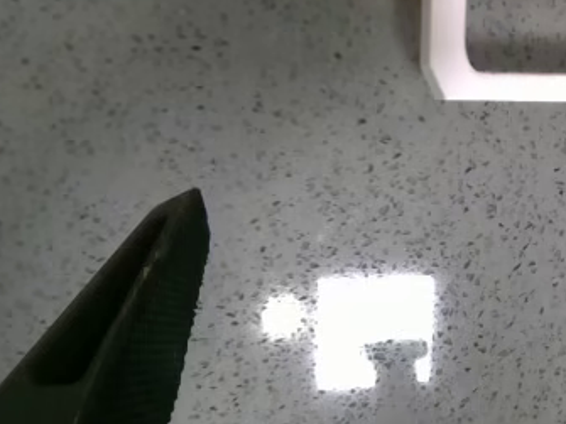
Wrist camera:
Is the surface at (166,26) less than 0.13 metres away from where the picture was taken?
No.
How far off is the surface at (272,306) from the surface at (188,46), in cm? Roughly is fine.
13 centimetres.
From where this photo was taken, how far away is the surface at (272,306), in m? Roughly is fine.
0.27 metres.
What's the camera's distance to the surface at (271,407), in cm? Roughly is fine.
28 centimetres.
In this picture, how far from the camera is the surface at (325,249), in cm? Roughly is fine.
27 centimetres.
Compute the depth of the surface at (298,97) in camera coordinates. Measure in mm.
253 millimetres.
